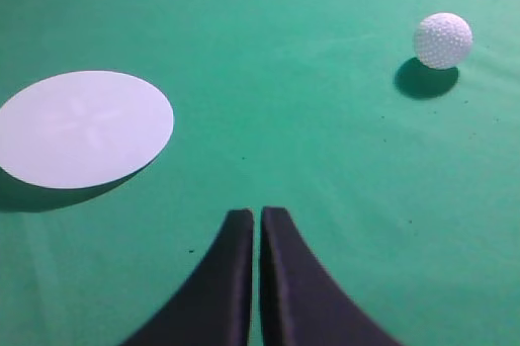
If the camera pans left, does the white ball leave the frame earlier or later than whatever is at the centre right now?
earlier
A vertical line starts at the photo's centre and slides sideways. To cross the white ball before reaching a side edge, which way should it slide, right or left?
right
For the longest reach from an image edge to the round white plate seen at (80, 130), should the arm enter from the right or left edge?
right
